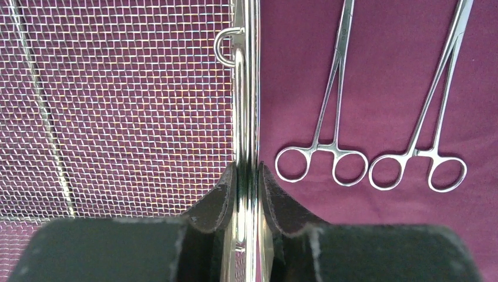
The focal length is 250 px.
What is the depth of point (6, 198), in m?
0.230
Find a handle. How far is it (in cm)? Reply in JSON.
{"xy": [306, 152], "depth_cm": 19.6}
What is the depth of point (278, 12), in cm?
16.3
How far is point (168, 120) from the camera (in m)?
0.194
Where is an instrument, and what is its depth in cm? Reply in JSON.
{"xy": [462, 13], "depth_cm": 15.7}
